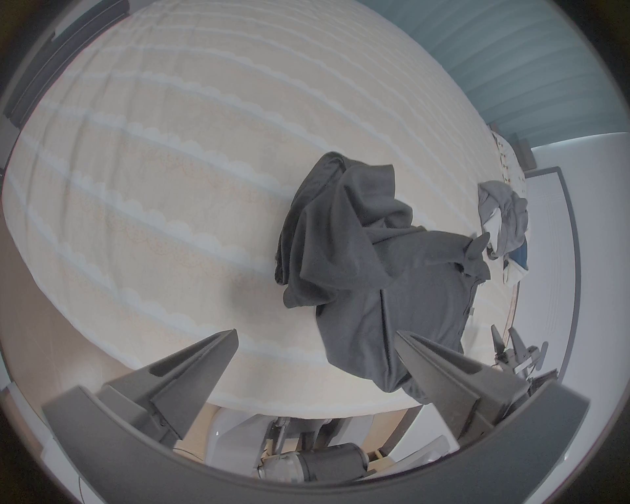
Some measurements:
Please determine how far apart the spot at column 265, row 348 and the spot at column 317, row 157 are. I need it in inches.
8.3 in.
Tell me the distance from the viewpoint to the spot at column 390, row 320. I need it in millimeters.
199 mm.
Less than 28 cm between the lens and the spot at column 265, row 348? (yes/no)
Yes.
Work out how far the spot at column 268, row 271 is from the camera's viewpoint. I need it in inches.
6.1 in.
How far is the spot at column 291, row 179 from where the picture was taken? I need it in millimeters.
166 mm.
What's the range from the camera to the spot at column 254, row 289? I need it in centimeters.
15.1 cm.
